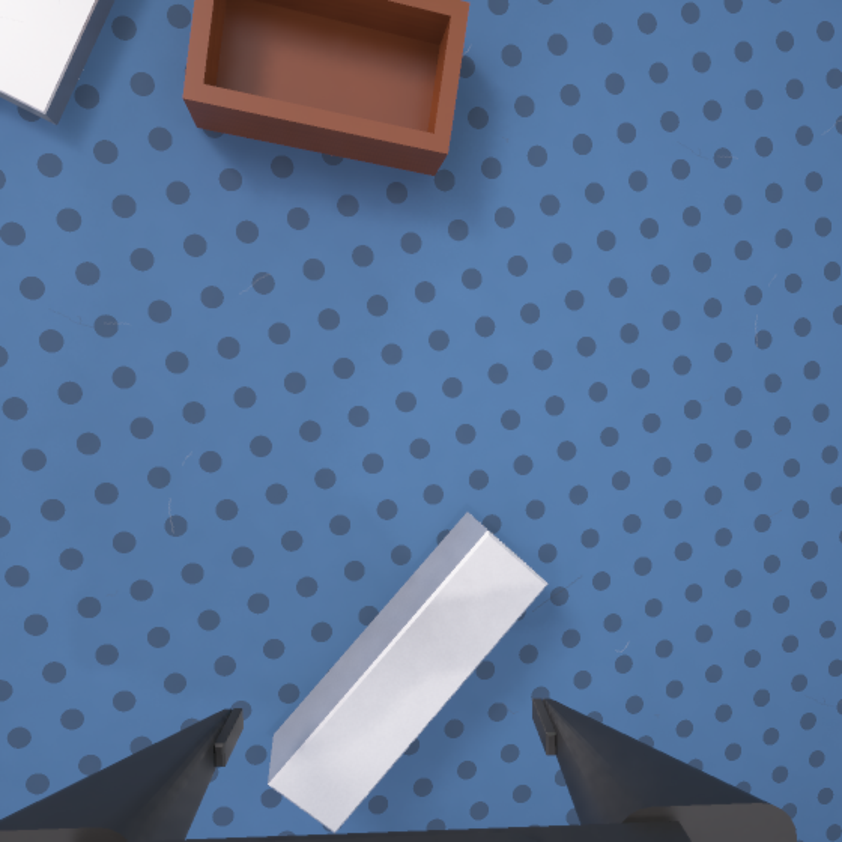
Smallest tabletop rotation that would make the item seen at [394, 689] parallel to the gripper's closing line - 47°
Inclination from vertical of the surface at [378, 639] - 0°
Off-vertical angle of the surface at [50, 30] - 90°
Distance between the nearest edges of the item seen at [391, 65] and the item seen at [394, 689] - 10.5cm
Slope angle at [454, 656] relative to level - 0°
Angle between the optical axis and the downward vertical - 10°
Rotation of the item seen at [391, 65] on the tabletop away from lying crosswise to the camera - 8°
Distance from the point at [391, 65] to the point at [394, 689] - 17.9cm
